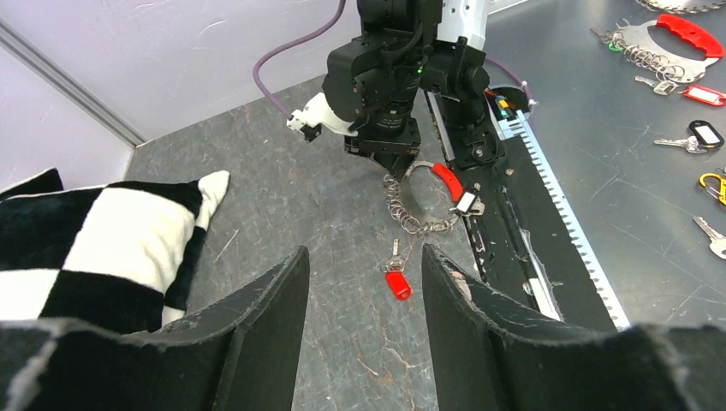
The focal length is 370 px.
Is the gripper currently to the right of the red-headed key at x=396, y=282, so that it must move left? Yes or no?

No

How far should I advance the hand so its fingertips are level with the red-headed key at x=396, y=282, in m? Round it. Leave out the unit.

0.15

